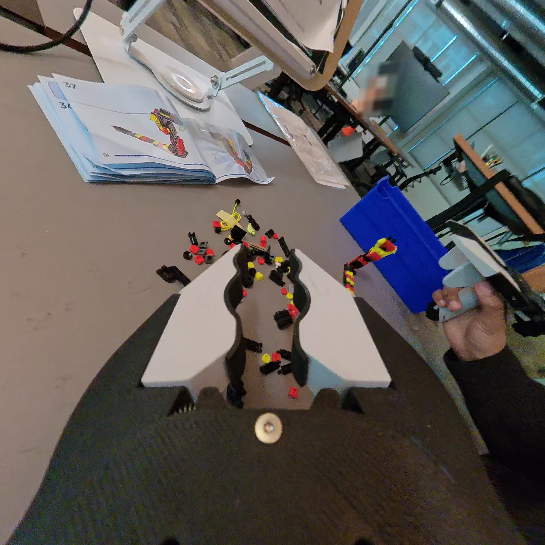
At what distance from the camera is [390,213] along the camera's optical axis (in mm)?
438

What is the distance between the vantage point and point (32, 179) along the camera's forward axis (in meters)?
0.160

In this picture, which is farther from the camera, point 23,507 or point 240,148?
point 240,148

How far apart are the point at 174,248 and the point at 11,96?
16.7cm

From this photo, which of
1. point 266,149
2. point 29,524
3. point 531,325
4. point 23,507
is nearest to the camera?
point 29,524

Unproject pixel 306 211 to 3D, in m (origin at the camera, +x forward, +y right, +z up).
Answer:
(0.419, 0.062, 0.112)

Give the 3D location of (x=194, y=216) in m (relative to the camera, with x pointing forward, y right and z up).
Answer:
(0.240, -0.082, 0.058)

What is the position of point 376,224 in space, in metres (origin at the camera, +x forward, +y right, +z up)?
(0.462, 0.211, 0.096)

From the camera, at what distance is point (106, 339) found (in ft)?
0.468

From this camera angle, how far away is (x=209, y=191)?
276 mm

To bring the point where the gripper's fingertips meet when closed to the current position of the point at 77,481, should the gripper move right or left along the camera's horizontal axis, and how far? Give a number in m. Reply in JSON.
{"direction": "left", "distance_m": 0.039}

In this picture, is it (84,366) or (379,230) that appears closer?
(84,366)

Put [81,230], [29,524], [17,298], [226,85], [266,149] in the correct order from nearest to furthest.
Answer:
1. [29,524]
2. [17,298]
3. [81,230]
4. [226,85]
5. [266,149]

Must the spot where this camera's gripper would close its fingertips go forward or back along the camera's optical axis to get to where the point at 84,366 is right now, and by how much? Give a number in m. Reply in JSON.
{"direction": "back", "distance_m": 0.023}

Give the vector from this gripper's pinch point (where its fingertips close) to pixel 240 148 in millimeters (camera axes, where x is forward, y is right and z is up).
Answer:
(199, -50, 176)

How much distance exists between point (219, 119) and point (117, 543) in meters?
0.452

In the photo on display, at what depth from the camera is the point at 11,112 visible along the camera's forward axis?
17.3cm

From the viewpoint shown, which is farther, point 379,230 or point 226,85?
point 379,230

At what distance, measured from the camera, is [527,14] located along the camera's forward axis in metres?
3.289

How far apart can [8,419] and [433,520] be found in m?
0.165

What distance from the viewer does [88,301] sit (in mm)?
147

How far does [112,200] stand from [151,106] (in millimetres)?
125

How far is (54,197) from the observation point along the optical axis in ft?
0.537

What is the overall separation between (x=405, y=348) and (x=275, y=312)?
7.04 inches

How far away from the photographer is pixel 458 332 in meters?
0.351

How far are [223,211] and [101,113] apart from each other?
0.136 meters

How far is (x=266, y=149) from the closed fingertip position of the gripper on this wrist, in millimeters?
368
